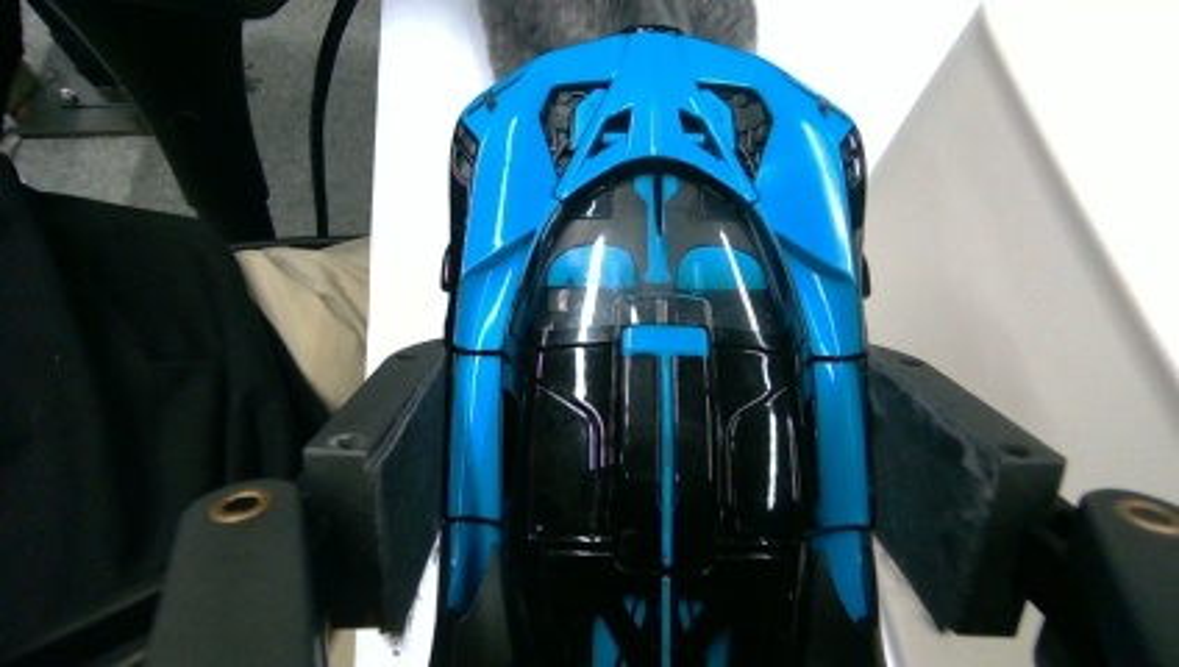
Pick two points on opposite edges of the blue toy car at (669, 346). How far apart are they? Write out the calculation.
Actual size ~ 5.7 cm
Endpoints: (449, 346), (863, 346)
Size in the image = 863 - 449 = 414 px
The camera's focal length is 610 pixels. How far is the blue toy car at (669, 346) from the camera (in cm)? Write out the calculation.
Distance = focal length * actual size / size in the image = 610 * 5.7 / 414 = 8.4 cm
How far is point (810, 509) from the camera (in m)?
0.078
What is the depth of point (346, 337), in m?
0.355
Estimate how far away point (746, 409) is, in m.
0.078
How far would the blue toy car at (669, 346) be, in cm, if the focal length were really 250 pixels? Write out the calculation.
Distance = focal length * actual size / size in the image = 250 * 5.7 / 414 = 3.4 cm
